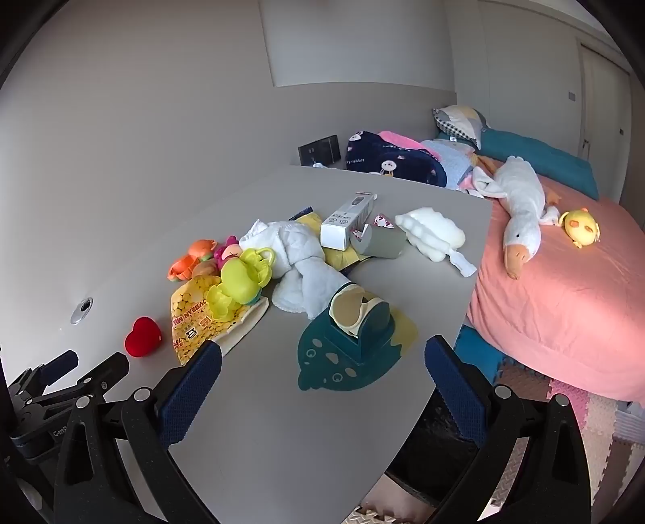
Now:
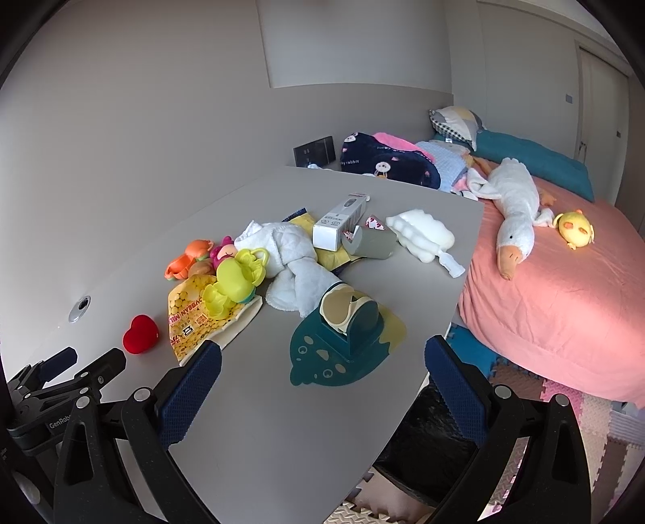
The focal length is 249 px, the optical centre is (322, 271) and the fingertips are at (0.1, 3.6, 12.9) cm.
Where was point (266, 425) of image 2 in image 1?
[272, 433]
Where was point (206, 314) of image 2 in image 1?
[210, 316]
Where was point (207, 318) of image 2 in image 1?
[211, 320]
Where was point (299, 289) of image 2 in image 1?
[307, 290]
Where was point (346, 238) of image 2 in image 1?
[355, 237]
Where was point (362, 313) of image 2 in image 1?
[374, 315]
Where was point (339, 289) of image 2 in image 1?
[349, 289]
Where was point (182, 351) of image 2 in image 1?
[185, 354]
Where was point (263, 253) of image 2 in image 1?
[269, 252]
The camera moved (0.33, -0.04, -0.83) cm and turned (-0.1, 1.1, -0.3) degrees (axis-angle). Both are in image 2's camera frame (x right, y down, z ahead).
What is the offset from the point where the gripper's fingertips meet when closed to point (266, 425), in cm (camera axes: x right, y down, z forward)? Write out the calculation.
In image 1: (272, 433)
Lens distortion: too large to triangulate
Depth: about 15.5 cm
Right of the camera: about -4.2 cm
Down from the camera: about 11.5 cm
From the fingertips = (right, down, depth) - fingertips = (-4.2, 11.5, 15.5) - (0.1, 3.6, 12.9) = (-4.3, 7.9, 2.6) cm
Between the fingers? no
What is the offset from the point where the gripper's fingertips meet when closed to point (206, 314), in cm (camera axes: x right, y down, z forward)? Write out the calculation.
In image 1: (210, 316)
Lens distortion: small
With the camera's turn undone = (210, 316) rotated by (0.1, -1.1, 0.3) degrees = (204, 315)
Shift in x = 204 - 206 = -2 px, too small to triangulate
Depth: about 22.7 cm
Right of the camera: about -11.7 cm
Down from the camera: about 4.3 cm
From the fingertips = (right, down, depth) - fingertips = (-11.7, 4.3, 22.7) - (0.1, 3.6, 12.9) = (-11.8, 0.7, 9.8) cm
Between the fingers? no
